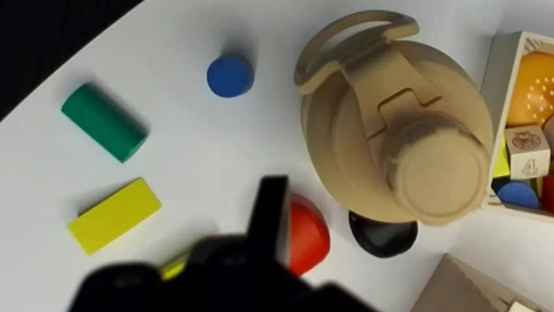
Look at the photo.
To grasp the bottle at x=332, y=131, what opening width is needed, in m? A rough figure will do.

0.08 m, roughly.

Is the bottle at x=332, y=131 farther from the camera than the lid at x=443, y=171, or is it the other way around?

Farther: the bottle

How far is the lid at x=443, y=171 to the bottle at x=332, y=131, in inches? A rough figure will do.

Just about 2 in.

